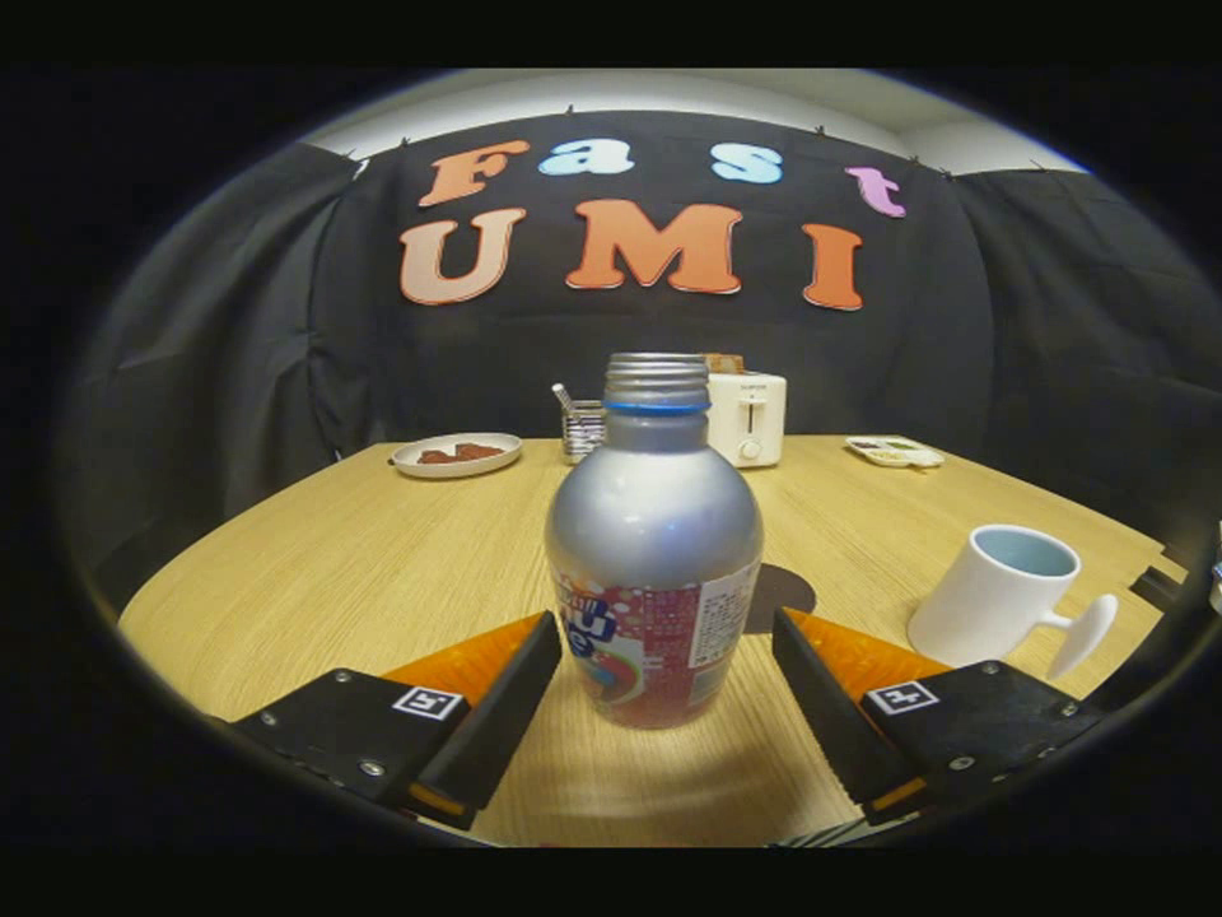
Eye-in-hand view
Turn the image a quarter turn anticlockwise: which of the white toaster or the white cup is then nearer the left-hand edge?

The white toaster.

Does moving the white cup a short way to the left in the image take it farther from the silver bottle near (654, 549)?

No.

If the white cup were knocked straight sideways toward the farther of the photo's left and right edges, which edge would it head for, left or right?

Left.

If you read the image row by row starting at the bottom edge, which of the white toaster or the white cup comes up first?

The white cup.

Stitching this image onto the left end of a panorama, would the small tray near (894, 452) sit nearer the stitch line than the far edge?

Yes.

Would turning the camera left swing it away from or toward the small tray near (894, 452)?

Away from.

